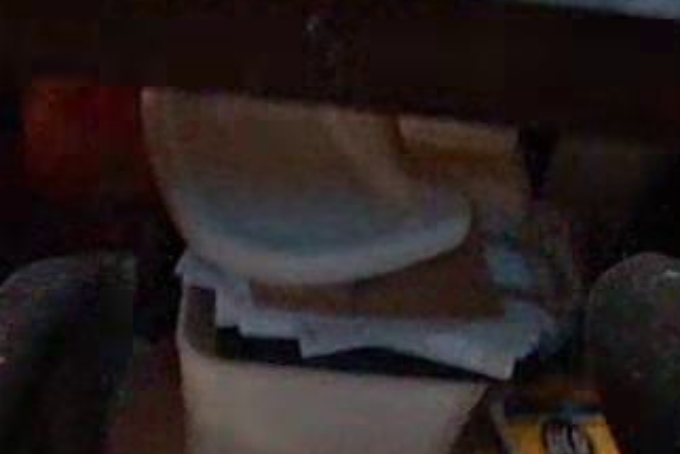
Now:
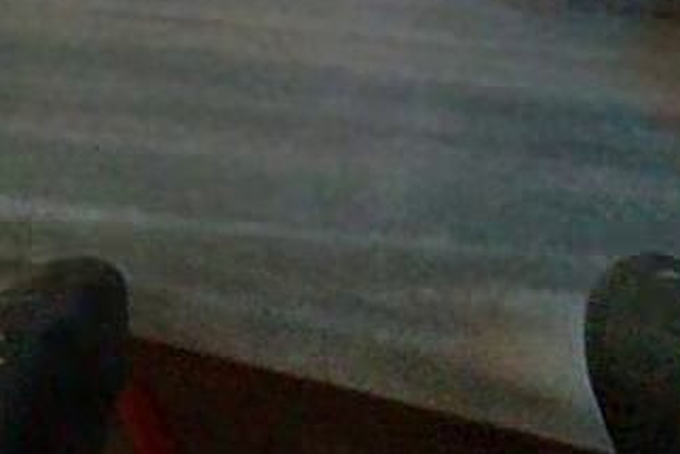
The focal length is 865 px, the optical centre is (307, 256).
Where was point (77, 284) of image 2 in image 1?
on the gripper
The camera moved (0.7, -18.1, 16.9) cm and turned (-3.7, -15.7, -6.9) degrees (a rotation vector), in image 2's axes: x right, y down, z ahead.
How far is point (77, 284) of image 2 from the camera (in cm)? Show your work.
In image 1: it moves with the camera, so can't triangulate
Estimated depth ≈ 8.7 cm
